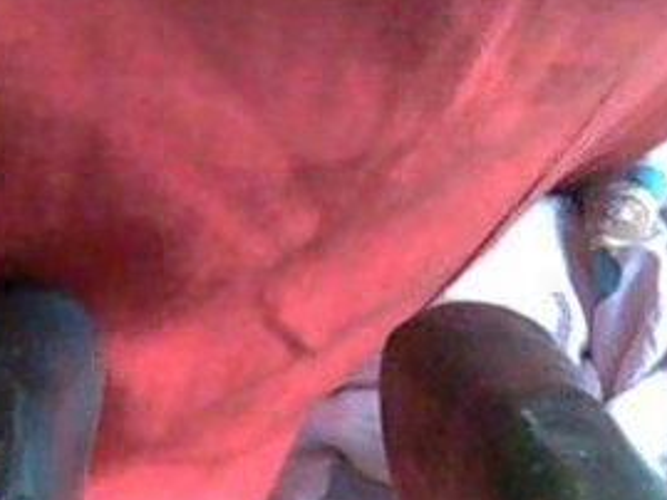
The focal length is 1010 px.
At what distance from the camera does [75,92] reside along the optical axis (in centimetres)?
8.4

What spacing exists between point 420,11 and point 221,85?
2.0cm

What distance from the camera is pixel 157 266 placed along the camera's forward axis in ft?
0.351

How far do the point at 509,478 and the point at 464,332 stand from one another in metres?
0.023

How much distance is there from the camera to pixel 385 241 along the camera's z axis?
5.83 inches

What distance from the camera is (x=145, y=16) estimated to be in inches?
3.39

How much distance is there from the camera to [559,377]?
83 millimetres

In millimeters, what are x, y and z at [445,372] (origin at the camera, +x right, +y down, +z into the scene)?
(9, 11, 90)

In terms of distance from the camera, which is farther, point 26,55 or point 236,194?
point 236,194

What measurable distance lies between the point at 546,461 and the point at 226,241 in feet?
0.168

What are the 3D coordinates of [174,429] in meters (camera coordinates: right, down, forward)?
(-0.023, 0.026, 0.137)

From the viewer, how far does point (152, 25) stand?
0.087 m

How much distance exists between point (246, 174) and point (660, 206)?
48.7 cm

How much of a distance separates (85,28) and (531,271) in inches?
16.41

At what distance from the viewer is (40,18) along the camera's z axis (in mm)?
77

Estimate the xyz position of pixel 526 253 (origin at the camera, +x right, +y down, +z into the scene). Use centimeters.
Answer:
(8.8, 0.3, 49.1)

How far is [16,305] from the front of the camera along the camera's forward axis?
0.089 metres

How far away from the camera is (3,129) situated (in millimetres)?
80

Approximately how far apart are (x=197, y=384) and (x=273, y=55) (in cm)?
5.2
